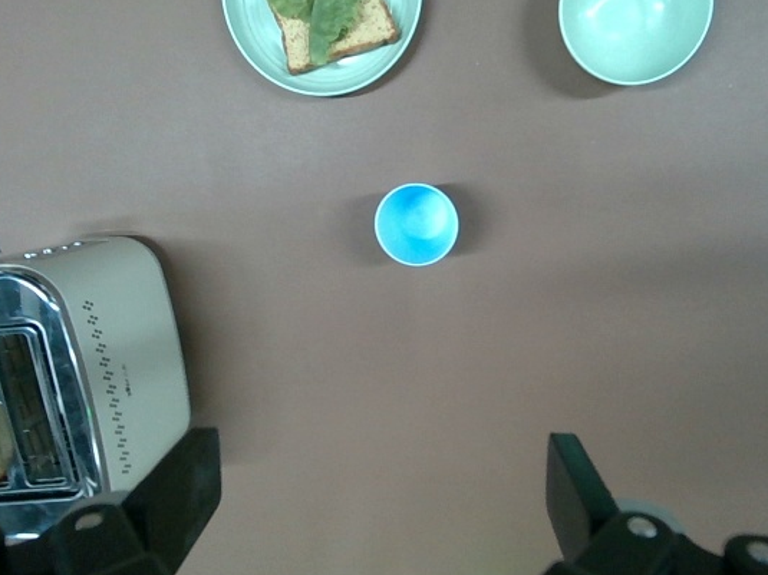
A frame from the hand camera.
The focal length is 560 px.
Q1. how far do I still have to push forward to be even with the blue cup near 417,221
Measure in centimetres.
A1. 43.4

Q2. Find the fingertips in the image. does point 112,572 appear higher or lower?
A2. lower

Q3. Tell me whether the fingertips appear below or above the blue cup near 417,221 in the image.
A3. below

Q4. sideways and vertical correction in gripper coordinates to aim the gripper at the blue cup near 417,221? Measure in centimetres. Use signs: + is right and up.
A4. [0.7, 5.8]

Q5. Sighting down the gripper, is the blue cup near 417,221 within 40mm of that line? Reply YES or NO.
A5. NO

